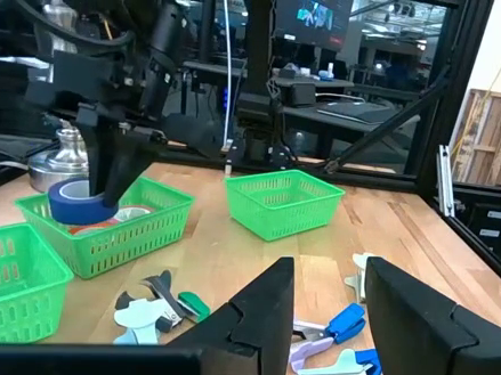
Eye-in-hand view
Prompt: Say how far the tool tip is from the claw-shaped stapler remover at column 320, row 335. Give it in centimeters. No need to be exact. Leave out the unit.
Response: 24

Prompt: Would you need to slide right to line up with the green tray at column 264, row 210? (Y/N)
Response: N

Prompt: Is the blue tape roll at column 77, row 209 to your left, gripper-wise? (Y/N)
Response: Y

Prompt: Is the green tray at column 264, row 210 still farther away than 50 cm along the line the tool tip is pointing? (Y/N)
Response: N

